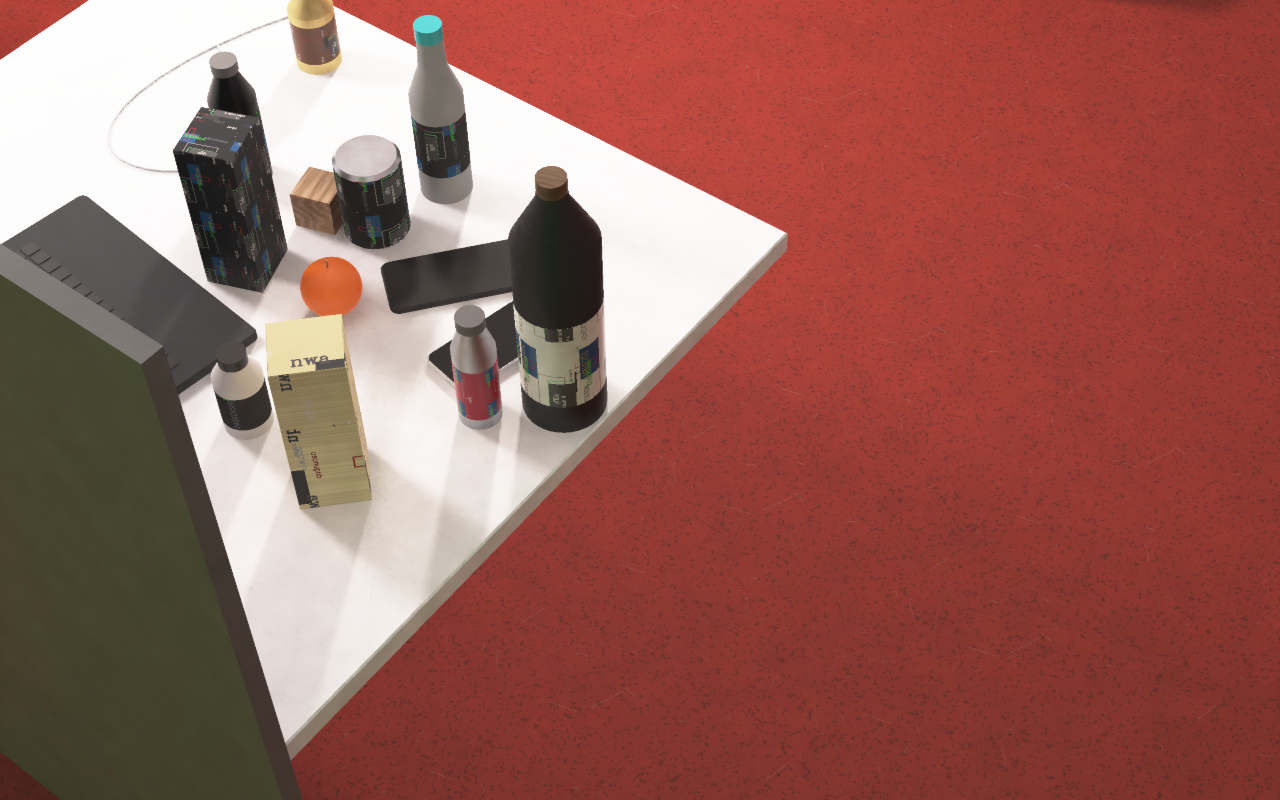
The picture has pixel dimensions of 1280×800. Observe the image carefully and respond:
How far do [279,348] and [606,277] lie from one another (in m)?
0.45

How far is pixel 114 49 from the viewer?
7.483 feet

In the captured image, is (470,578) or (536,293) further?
(470,578)

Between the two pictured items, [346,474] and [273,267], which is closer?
[346,474]

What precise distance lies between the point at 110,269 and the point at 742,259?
69.0 centimetres

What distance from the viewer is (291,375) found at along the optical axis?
1.67m

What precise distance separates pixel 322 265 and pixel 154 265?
0.21m

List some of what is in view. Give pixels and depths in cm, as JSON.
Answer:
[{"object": "block", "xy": [317, 202], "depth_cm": 203.5}, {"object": "bottle", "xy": [559, 307], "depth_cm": 174.0}]

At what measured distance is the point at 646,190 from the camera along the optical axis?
83.08 inches

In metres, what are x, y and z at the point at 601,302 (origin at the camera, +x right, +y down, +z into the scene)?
(-0.037, -0.094, 1.779)

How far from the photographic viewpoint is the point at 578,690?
2385 mm

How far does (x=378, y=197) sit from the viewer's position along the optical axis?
1990 millimetres

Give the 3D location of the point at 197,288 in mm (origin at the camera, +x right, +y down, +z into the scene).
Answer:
(-477, -120, 2000)

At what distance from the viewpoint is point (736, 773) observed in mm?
2306

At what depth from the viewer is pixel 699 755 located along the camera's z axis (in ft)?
7.62

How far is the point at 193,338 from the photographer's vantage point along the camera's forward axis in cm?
195.3

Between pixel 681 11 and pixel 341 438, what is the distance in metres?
1.73

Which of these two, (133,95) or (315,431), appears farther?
(133,95)
